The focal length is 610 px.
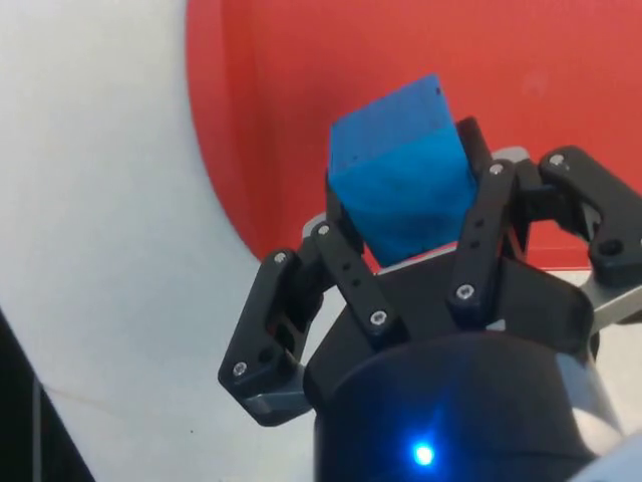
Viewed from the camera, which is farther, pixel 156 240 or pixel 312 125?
pixel 156 240

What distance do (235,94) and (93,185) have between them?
0.134 m

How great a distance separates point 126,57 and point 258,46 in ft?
0.256

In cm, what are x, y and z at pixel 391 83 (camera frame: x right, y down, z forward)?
(4.0, -9.9, 35.9)

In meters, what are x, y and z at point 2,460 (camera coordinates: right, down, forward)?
(-0.511, 0.333, 0.980)

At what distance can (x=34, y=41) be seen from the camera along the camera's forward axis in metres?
0.354

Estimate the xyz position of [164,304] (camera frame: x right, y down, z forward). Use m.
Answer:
(-0.126, 0.042, 0.483)

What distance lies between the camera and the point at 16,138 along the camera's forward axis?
39.4cm

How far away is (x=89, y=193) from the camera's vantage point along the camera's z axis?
418 mm

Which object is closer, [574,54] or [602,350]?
[574,54]

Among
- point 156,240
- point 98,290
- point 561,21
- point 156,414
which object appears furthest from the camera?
point 156,414

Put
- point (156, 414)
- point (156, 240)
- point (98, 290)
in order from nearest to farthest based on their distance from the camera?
point (156, 240) < point (98, 290) < point (156, 414)

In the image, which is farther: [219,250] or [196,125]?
[219,250]

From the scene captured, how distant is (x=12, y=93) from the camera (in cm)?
37.4

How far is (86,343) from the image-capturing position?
0.515 metres

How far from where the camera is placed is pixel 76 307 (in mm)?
488

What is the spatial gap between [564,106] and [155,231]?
0.281m

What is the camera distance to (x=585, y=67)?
1.147 feet

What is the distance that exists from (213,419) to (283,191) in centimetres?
27.2

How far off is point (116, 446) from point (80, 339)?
153 millimetres

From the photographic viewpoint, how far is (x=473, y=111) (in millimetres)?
368

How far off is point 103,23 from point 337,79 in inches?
5.31

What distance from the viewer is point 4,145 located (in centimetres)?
39.7
